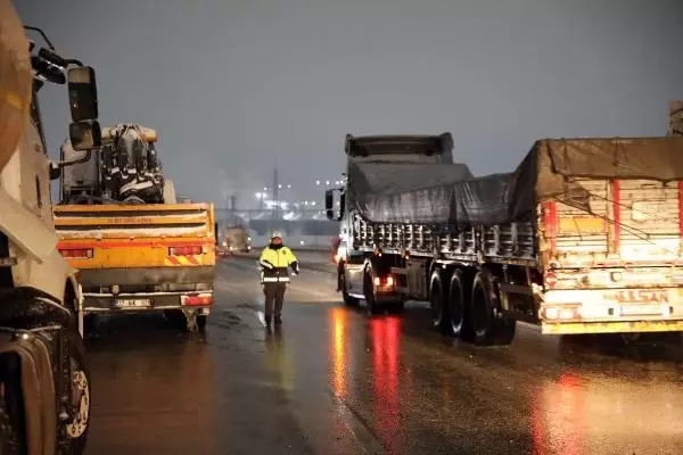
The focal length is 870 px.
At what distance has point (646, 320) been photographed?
33.7 feet

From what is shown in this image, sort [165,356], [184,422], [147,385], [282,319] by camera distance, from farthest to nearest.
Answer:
1. [282,319]
2. [165,356]
3. [147,385]
4. [184,422]

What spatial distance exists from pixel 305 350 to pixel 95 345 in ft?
11.1

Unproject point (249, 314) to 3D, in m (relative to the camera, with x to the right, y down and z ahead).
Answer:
(-1.90, 1.81, 18.05)

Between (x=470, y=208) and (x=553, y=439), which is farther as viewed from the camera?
(x=470, y=208)

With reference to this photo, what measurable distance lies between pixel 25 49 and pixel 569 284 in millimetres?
7257

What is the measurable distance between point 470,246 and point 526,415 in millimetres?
5204

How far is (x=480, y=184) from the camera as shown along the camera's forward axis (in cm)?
1224

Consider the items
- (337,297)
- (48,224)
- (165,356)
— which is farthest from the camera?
(337,297)

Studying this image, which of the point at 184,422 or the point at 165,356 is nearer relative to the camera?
the point at 184,422

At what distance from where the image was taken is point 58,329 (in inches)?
207

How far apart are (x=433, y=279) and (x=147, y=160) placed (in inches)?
216

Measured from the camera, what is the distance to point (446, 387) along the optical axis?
9.26 meters

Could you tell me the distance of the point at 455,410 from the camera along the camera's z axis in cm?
805

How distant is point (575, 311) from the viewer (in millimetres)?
10211

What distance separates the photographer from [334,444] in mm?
6781

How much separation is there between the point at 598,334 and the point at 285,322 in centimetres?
582

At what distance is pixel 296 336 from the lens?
46.3ft

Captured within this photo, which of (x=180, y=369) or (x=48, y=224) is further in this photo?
(x=180, y=369)

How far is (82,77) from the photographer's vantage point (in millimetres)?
6199

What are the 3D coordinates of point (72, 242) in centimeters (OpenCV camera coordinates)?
(-405, 23, 1308)

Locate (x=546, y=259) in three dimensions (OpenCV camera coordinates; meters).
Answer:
(2.39, 0.38, 10.09)

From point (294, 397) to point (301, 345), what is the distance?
4.18 meters
